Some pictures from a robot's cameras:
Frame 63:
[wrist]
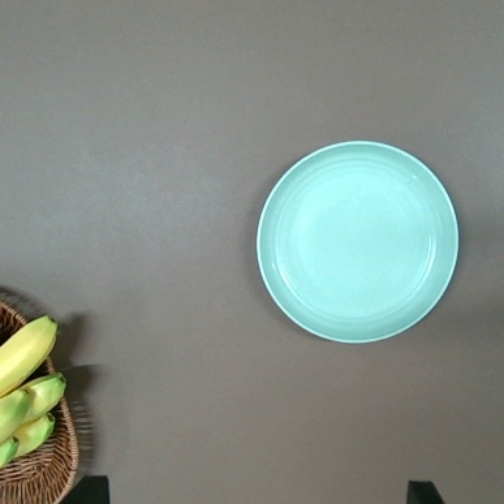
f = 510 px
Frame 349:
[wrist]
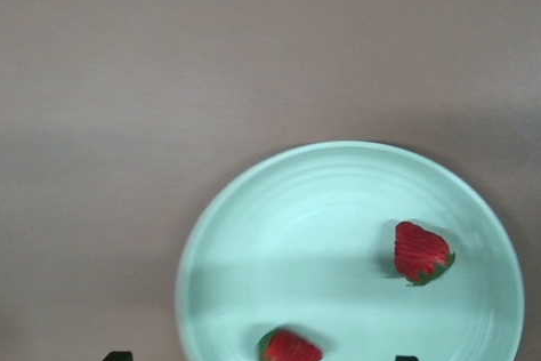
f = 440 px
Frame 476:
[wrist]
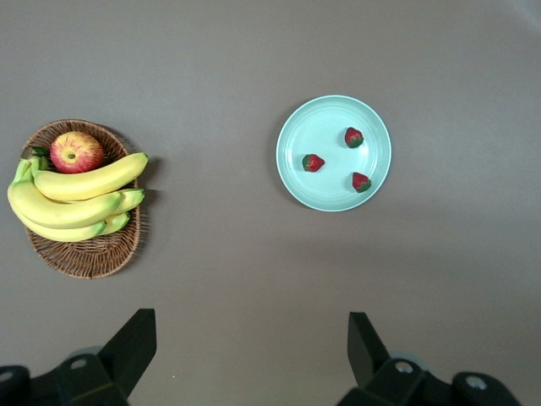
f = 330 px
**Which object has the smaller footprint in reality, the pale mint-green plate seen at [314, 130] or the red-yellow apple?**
red-yellow apple

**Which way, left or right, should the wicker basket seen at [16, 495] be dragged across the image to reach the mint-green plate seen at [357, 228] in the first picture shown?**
right

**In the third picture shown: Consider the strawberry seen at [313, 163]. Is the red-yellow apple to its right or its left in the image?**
left

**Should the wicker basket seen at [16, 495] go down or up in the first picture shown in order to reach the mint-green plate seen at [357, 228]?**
up

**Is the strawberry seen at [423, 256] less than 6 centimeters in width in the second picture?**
yes

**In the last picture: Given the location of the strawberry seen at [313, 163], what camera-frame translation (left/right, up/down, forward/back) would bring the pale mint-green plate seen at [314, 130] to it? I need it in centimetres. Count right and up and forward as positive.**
-0.5, -5.8, -1.6

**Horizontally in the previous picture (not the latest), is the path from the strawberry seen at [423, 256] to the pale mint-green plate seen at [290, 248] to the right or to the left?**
left

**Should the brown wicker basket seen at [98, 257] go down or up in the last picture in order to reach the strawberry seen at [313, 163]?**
up

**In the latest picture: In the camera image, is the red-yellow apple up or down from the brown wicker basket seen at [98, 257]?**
up

